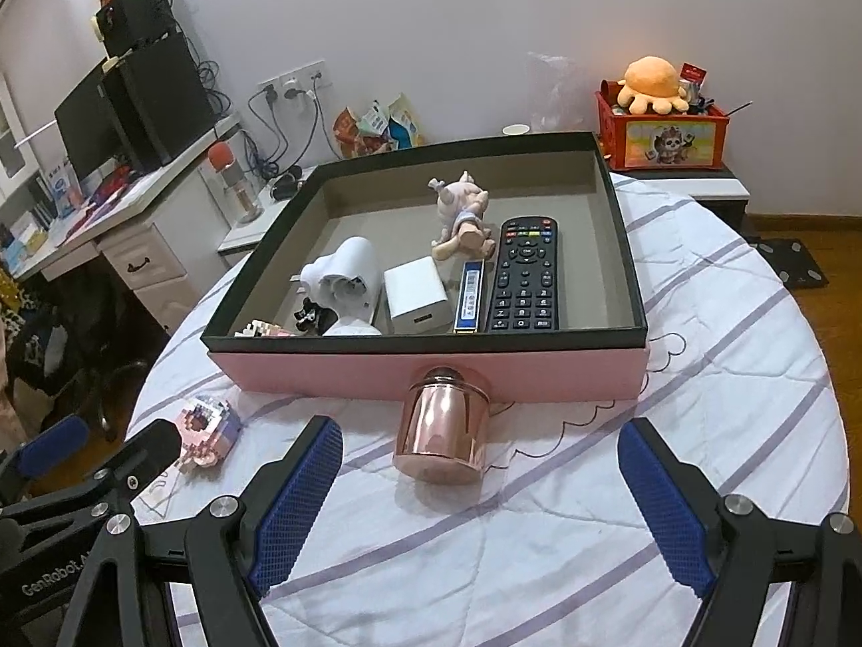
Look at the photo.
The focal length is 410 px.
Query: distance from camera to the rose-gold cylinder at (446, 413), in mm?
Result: 198 mm
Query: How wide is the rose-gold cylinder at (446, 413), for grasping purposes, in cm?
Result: 4.3 cm
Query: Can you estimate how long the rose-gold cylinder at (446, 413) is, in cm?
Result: 6.1 cm
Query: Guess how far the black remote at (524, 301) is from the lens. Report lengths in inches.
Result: 10.1 in
